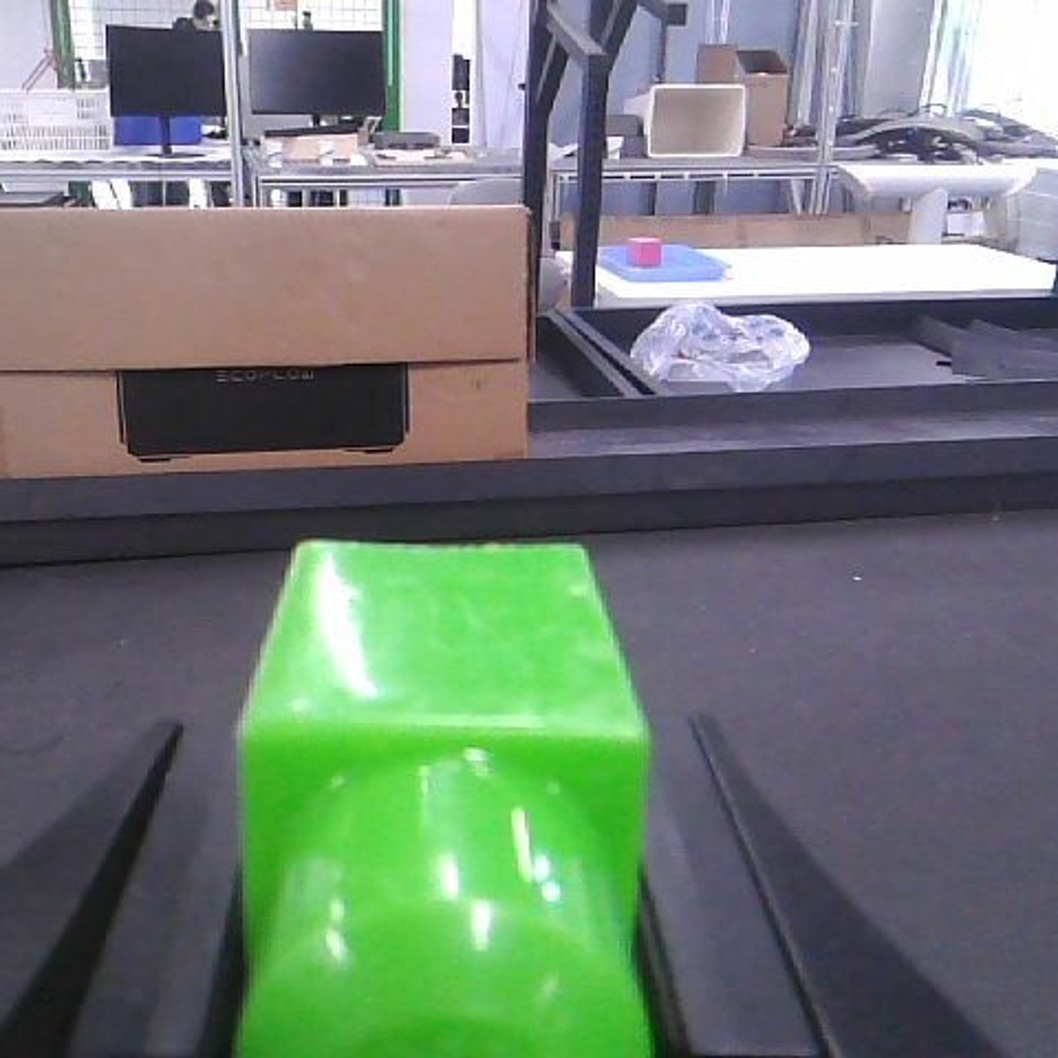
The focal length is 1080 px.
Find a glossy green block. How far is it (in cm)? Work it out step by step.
Position in the image: (441, 662)
Endpoints: (241, 799), (644, 799)
Span in the image = 644 - 241 = 403 px
Actual span ≈ 3.3 cm
Distance from the camera = focal length × actual span / span in the image = 1080 × 3.3 / 403 = 8.8 cm
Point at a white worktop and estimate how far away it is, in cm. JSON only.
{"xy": [882, 267], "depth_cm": 221.7}
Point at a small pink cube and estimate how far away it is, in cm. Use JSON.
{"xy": [644, 258], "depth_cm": 219.0}
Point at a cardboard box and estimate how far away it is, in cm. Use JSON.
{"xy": [241, 329], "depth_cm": 86.6}
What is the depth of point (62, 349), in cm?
85.0
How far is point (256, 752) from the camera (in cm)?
8.8
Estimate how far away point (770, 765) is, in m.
0.648
